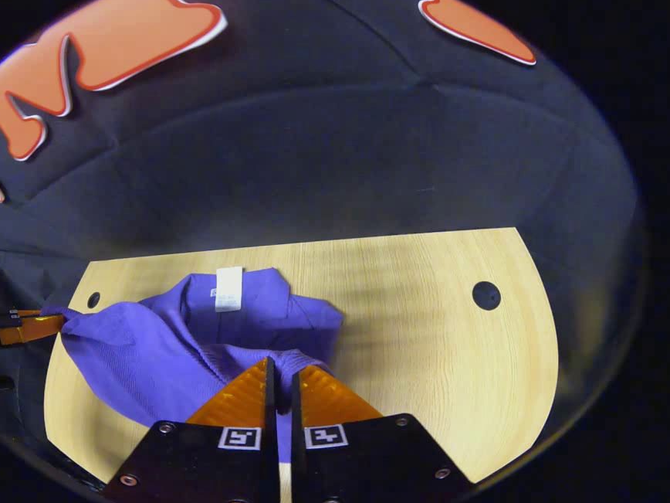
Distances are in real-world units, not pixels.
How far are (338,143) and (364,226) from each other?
191 millimetres

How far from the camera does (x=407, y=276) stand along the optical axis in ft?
1.285

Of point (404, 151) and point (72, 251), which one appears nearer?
point (404, 151)

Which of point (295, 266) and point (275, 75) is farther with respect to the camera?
point (295, 266)

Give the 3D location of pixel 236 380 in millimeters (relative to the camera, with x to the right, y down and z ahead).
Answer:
(-46, 75, 103)

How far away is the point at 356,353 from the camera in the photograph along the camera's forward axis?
0.317 m

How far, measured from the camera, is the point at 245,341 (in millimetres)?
329

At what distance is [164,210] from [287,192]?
0.660 ft

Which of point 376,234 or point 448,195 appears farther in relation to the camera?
point 376,234

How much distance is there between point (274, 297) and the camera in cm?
37.4

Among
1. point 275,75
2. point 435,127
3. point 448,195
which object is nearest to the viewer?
point 275,75

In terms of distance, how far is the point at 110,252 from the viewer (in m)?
0.415

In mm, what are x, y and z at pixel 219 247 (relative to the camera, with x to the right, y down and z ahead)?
(-225, -10, 449)

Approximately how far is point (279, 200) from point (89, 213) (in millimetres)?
352

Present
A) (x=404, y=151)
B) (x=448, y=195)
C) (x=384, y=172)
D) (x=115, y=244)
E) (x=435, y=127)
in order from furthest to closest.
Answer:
(x=115, y=244), (x=448, y=195), (x=384, y=172), (x=404, y=151), (x=435, y=127)

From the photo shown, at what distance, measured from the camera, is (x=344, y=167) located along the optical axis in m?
0.285

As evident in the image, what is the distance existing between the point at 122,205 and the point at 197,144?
7.93 inches

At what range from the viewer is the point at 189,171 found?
253mm

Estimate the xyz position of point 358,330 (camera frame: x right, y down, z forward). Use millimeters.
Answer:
(38, 126, 340)

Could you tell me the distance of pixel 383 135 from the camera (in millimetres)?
243

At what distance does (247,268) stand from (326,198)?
21.2cm

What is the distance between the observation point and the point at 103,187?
9.09 inches

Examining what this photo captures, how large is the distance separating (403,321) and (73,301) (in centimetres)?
83.2
